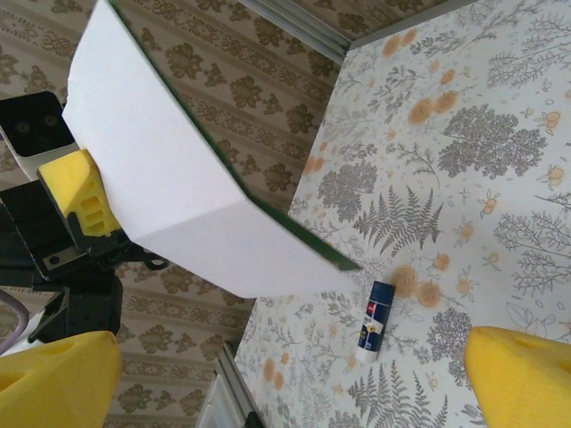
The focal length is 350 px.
From which side should air be blown at the letter to move it toward the photo's middle, left or right?
=> Left.
Which side should I shove the letter from, left or right, so it slides out of the frame across the closer side edge?
=> Right.
